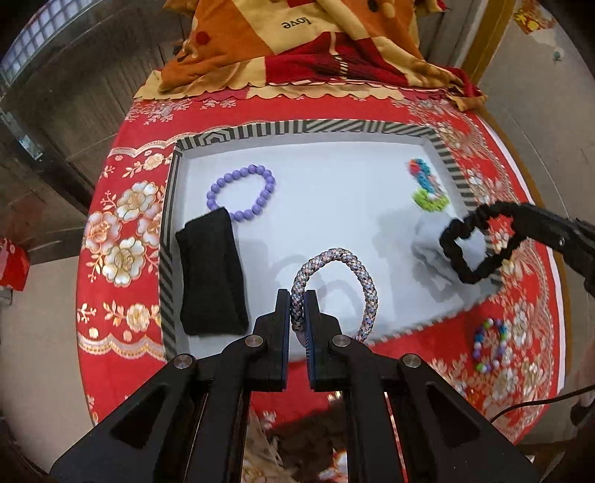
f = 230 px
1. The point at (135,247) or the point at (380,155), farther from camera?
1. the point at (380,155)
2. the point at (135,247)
1.
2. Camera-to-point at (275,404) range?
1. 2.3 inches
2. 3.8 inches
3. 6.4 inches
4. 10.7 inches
3.
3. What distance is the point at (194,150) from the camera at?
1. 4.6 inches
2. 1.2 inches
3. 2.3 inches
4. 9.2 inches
4.
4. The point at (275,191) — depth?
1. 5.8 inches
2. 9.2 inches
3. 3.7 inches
2.
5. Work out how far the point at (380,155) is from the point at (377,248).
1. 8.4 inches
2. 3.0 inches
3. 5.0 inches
3.
